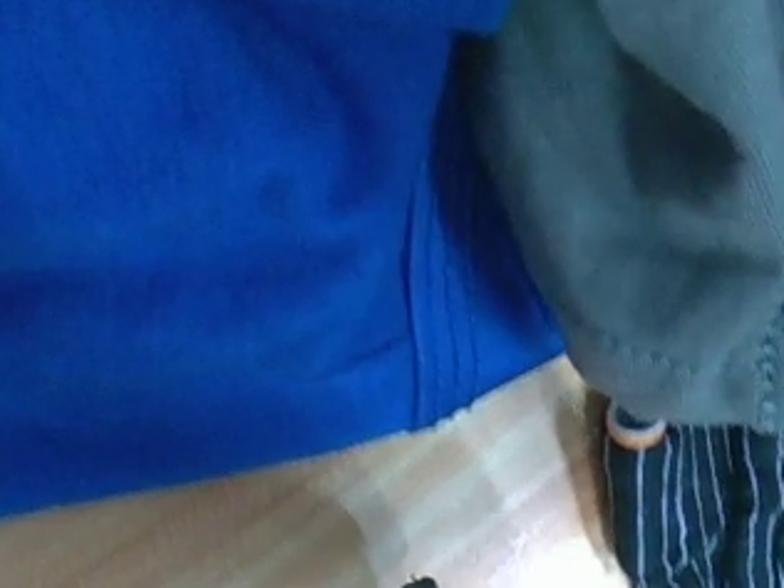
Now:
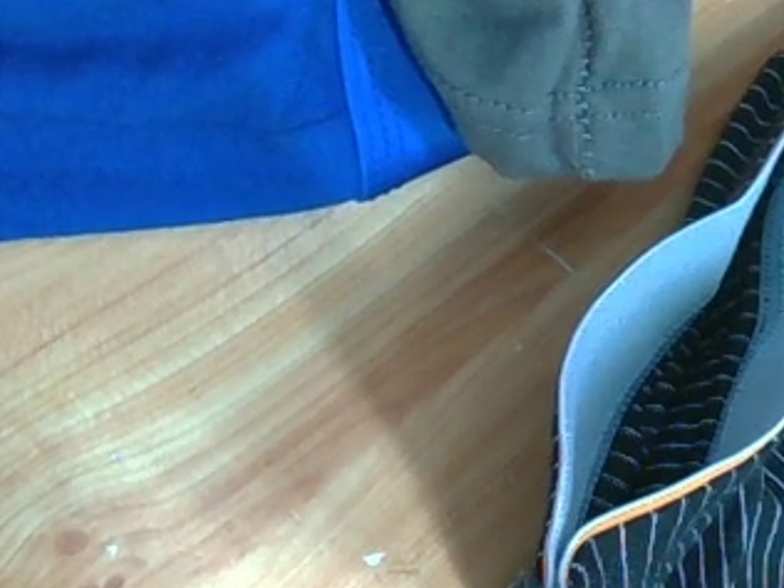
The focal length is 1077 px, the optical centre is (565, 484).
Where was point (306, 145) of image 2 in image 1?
[355, 381]
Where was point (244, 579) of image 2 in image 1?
out of view
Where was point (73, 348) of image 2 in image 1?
out of view
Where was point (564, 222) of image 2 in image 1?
hidden
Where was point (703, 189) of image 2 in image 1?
out of view
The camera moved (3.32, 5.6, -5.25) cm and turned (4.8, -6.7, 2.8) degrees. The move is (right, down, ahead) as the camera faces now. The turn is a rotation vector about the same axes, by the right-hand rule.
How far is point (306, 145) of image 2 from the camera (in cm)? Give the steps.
In image 1: (355, 381)
Lens distortion: small
With the camera's turn undone = (355, 381) rotated by (-4.8, 6.7, -2.8) degrees = (482, 480)
Disparity in y = 480 - 145 = 335 px
Pixels from centre = 480 - 484 = -4 px
Depth = (focal length * move down - pixels from centre * move ahead) / disparity = (1077 * 5.6 - (-4) * (-5.25)) / 335 = (6031.2 - 21) / 335 = 6010.2 / 335 = 17.9 cm
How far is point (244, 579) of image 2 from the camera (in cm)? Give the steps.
In image 1: out of view, so can't triangulate
Depth by eye: about 20.9 cm
